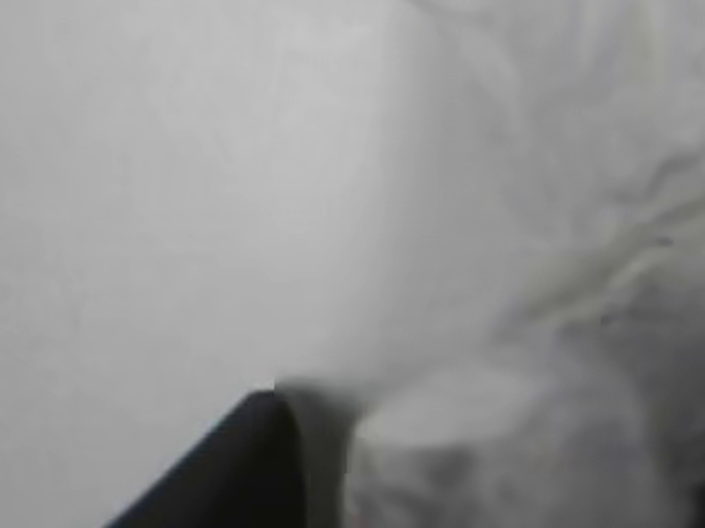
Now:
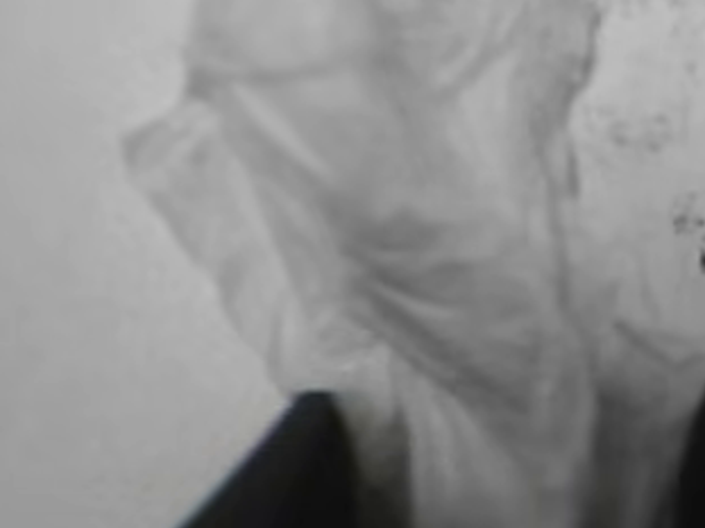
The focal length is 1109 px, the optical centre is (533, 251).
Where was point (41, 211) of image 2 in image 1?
out of view
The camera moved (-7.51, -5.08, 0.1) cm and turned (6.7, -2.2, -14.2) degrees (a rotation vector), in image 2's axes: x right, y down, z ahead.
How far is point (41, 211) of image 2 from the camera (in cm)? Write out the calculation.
Match in image 1: out of view, so can't triangulate
Depth by eye ≈ 10.6 cm
